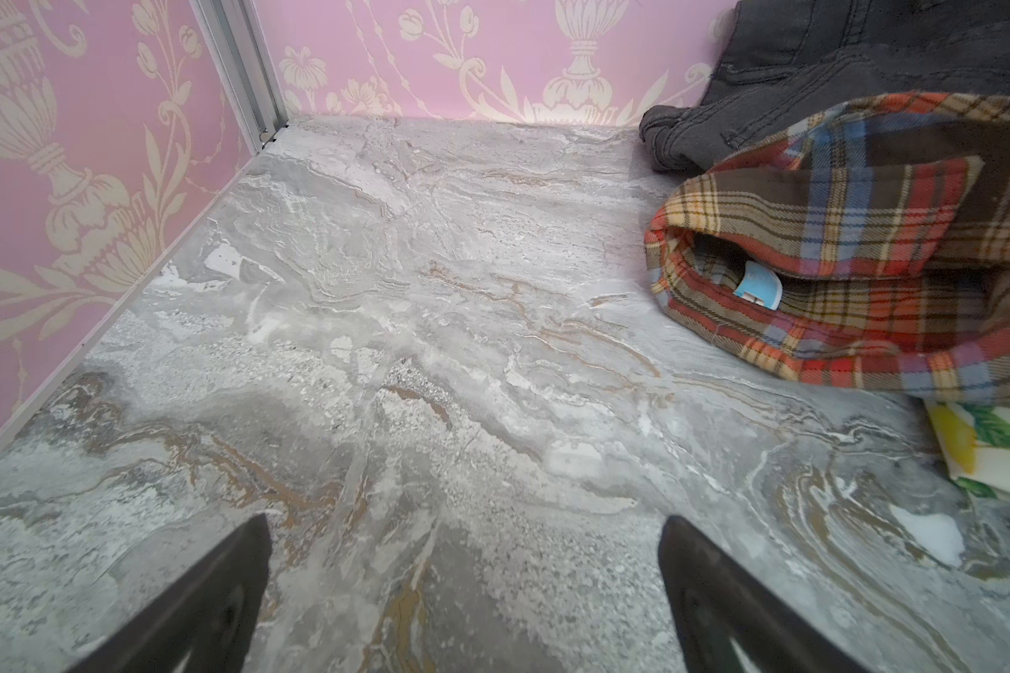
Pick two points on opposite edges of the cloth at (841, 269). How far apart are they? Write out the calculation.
True size ≈ 12.1 cm
Opposite edges: (841, 104), (841, 386)
Apparent size = 386 − 104 = 282 px
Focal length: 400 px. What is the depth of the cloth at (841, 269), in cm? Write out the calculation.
Distance from the camera = focal length × true size / apparent size = 400 × 12.1 / 282 = 17.2 cm
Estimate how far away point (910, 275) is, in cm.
17.6
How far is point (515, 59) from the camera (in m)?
0.38
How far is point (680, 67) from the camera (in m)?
0.36
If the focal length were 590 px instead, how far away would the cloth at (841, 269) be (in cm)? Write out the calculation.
Distance from the camera = focal length × true size / apparent size = 590 × 12.1 / 282 = 25.3 cm
